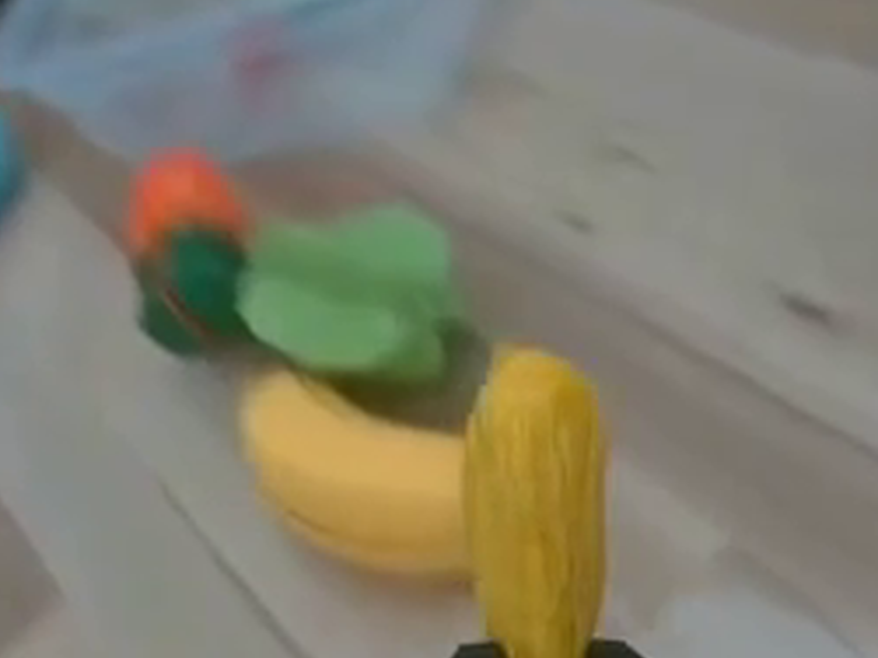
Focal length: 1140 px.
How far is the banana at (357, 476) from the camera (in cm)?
28.1
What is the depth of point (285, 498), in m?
0.285
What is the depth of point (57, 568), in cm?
34.4
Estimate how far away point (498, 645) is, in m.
0.104
